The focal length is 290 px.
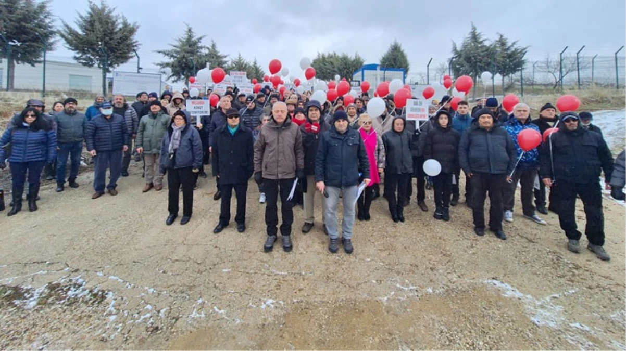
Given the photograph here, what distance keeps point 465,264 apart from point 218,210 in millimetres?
4043

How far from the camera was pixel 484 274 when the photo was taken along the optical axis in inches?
141

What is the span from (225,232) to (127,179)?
4301mm

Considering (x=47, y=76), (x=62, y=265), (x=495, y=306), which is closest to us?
(x=495, y=306)

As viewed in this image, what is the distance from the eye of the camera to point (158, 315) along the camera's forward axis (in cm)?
285

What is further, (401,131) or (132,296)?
(401,131)

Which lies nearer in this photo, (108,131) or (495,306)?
(495,306)

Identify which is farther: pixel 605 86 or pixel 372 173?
pixel 605 86

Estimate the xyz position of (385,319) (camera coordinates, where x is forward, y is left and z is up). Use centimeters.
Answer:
(281, -69, -137)

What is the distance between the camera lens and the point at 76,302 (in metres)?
3.03

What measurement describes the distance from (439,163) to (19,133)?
7446mm

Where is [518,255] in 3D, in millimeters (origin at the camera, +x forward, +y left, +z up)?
(4051, -2830, -1102)

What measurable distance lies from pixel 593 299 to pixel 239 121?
15.6 ft

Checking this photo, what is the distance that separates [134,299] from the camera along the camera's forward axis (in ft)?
10.1

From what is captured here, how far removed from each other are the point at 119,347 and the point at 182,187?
2.69 m

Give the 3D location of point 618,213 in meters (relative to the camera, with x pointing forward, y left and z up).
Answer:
(5.74, -5.95, -0.74)

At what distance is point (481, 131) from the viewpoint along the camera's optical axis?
4508 millimetres

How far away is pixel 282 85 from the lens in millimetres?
11945

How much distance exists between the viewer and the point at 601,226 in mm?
3957

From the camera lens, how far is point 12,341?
2.53 metres

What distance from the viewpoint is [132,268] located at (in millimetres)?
3652

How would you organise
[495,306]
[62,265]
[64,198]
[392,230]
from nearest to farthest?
[495,306] → [62,265] → [392,230] → [64,198]

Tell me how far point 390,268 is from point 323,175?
1.45m
